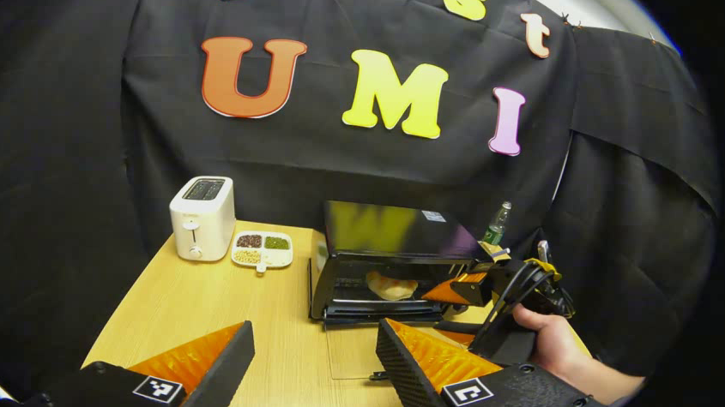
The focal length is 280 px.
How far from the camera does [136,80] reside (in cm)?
49.2

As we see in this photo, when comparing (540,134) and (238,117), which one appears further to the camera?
(540,134)

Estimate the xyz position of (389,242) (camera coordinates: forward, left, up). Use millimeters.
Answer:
(429, -43, -69)

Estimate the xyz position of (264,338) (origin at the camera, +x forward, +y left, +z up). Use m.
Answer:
(0.373, 0.151, -0.249)

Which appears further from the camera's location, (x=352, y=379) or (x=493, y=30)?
(x=493, y=30)

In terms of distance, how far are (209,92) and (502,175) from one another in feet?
3.31

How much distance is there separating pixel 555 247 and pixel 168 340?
131.0cm

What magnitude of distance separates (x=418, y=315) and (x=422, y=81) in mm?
719

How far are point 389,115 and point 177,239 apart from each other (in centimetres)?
67.2

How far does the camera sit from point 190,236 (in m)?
0.46

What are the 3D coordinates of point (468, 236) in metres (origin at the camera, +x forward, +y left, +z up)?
(0.507, -0.208, -0.072)

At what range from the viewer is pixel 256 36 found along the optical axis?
0.57 metres

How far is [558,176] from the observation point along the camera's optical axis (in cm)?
97.8

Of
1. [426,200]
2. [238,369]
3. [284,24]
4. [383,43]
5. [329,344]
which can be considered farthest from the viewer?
[426,200]

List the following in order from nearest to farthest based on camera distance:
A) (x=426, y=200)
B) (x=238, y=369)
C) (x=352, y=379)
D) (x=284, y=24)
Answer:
(x=238, y=369) → (x=352, y=379) → (x=284, y=24) → (x=426, y=200)

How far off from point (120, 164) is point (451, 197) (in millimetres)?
1051

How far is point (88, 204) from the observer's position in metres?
0.44

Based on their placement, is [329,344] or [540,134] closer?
[329,344]

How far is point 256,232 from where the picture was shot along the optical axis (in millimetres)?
633

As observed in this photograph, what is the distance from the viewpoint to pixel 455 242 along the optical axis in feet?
1.56

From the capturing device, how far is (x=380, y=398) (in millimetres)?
309

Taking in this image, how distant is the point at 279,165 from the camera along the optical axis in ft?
2.40

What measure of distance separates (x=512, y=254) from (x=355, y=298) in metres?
0.94
